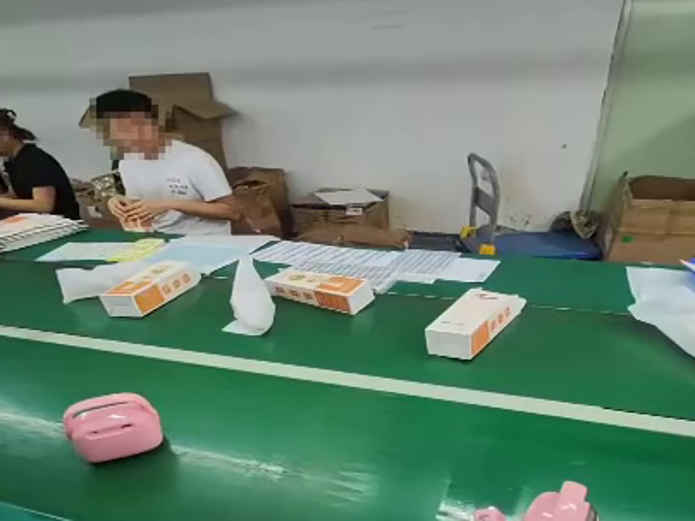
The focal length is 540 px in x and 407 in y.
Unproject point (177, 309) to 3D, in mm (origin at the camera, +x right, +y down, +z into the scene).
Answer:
(-402, 160, 1288)

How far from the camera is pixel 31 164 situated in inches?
91.31

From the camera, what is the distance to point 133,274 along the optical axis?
4.210 ft

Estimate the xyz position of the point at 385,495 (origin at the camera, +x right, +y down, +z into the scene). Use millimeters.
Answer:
(48, 391, 622)

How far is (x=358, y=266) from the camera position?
1.44m

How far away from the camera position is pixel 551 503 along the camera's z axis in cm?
50.2

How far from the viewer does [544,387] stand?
0.88 metres

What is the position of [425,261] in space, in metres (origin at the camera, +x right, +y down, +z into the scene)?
(0.215, 0.008, 1.483)

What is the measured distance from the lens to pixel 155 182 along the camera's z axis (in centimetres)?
211.3

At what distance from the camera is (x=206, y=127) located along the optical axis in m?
3.41

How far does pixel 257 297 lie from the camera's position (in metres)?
1.17

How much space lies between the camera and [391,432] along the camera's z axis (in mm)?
762
